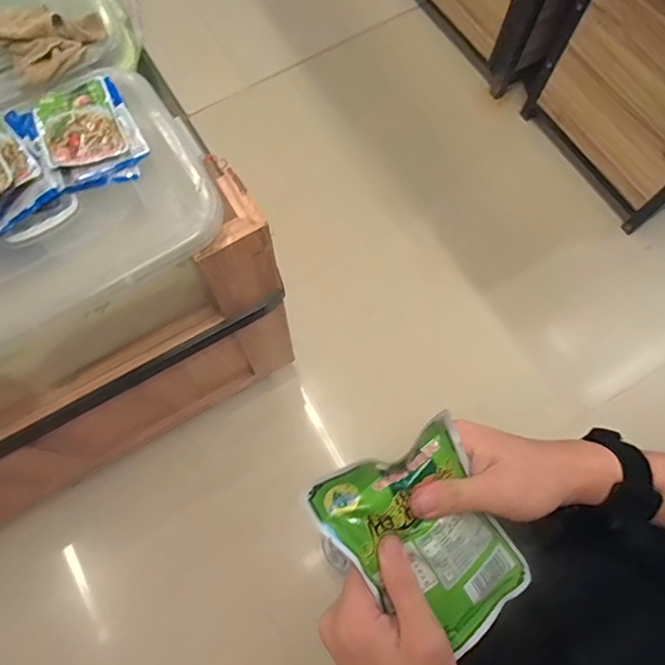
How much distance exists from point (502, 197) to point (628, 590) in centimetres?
173.3

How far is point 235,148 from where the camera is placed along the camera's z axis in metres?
1.718

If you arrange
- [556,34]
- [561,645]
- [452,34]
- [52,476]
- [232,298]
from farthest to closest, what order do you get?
[452,34]
[556,34]
[52,476]
[232,298]
[561,645]

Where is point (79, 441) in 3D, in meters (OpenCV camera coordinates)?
(-0.580, 0.250, 1.115)

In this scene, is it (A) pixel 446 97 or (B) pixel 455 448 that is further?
(A) pixel 446 97

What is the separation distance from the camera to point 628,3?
4.237ft

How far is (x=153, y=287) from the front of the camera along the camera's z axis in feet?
2.529

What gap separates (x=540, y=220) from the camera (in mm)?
1967

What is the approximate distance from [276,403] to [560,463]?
1.489 m

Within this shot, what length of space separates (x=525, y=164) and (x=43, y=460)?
5.866 ft

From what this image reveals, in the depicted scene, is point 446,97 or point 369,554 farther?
point 446,97

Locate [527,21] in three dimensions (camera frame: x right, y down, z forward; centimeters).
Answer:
(58.7, -94.3, 155.4)

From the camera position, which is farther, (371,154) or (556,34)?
(371,154)

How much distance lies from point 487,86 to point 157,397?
5.121ft

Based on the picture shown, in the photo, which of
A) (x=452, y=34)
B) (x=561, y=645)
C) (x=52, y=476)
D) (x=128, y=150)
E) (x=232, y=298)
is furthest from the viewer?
(x=452, y=34)

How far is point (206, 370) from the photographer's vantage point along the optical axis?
113.2 cm

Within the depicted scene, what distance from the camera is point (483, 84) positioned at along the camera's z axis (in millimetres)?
1823

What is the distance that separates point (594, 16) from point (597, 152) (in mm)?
400

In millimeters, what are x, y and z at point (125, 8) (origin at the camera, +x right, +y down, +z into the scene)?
(-353, -552, 836)

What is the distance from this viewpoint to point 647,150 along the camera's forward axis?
1516 millimetres

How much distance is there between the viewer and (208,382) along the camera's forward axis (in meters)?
1.163

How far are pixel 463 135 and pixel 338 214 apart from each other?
0.554 m

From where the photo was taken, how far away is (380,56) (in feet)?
5.914
